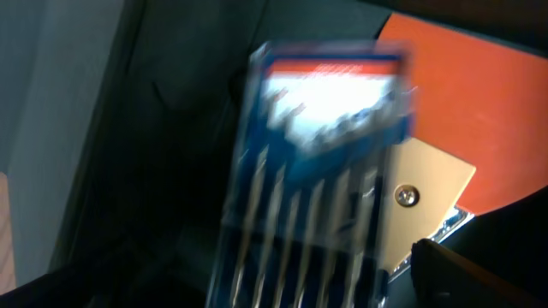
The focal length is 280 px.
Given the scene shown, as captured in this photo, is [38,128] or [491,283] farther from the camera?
[38,128]

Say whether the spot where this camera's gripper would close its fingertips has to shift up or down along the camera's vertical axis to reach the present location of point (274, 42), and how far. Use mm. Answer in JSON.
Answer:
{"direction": "up", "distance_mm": 97}

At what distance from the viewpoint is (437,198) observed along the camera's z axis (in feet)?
0.377

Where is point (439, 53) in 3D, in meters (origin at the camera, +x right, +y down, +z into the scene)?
(0.076, -0.047, 0.128)

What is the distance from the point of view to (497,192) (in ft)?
0.380

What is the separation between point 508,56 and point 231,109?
0.445 feet

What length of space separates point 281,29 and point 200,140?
8.0 cm

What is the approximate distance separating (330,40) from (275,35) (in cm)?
3.2

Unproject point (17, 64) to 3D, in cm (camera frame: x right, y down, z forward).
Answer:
(-20.2, -7.0, 21.5)

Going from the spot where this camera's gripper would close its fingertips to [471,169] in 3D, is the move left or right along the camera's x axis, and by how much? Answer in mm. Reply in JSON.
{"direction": "right", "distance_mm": 80}

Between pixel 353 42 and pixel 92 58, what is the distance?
0.577 feet

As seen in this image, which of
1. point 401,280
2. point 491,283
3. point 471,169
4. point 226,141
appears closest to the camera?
point 491,283

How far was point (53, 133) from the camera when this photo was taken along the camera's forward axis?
20.7 centimetres

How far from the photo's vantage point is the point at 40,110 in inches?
8.34

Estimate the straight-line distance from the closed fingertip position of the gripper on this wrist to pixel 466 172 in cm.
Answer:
8.4

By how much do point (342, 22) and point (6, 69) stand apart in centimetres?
25.7

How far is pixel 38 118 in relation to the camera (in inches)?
8.38

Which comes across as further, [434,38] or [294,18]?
[294,18]

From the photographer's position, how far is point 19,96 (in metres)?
0.218

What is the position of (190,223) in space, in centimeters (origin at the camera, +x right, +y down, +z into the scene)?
(-5.4, 4.4, 17.5)

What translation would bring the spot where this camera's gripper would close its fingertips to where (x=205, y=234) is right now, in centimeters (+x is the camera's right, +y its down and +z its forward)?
(-4.3, 1.6, 7.7)

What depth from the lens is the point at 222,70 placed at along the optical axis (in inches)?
6.43

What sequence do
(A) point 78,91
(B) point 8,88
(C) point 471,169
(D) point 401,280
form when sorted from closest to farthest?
(C) point 471,169, (D) point 401,280, (A) point 78,91, (B) point 8,88

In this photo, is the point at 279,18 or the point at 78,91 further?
the point at 78,91

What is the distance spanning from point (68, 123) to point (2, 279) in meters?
0.150

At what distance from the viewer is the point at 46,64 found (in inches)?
8.21

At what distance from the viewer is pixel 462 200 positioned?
117mm
